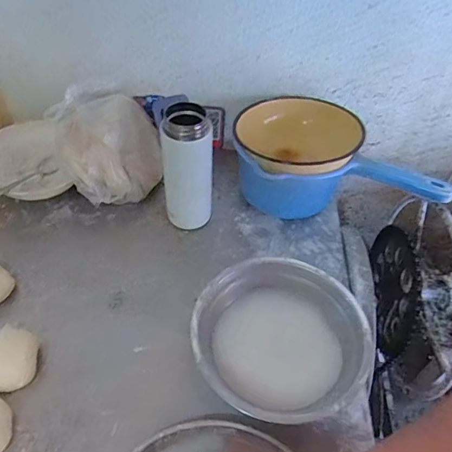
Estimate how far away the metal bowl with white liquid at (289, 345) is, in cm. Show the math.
Edges: (190, 341), (372, 342)
True span: about 21.0 cm
Span in the image = sqrt((372 - 190)^2 + (342 - 341)^2) = 182 px
Focal length: about 430 px
Depth = focal length * true span / span in the image = 430 * 21.0 / 182 = 49.6 cm
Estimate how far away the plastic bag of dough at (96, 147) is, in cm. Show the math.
Edges: (59, 147), (160, 148)
True span: about 15.2 cm
Span in the image = sqrt((160 - 59)^2 + (148 - 147)^2) = 101 px
Depth = focal length * true span / span in the image = 430 * 15.2 / 101 = 64.7 cm
